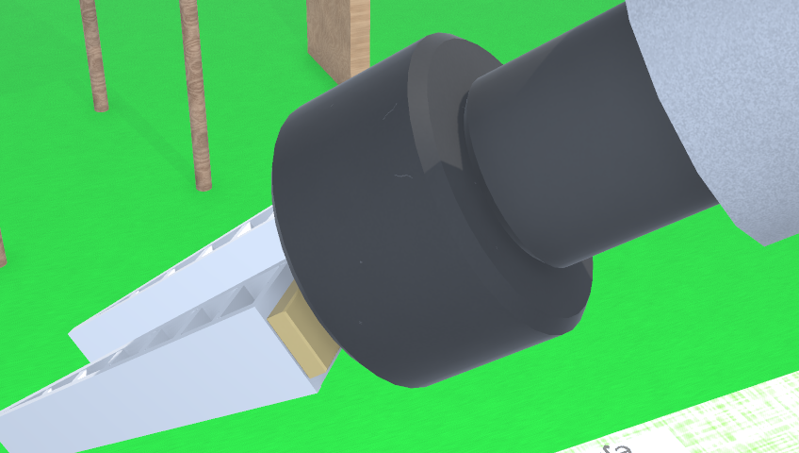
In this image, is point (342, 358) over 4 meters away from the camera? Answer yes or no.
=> no
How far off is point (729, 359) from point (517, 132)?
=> approx. 1.5 meters
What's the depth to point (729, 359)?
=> approx. 1.7 meters
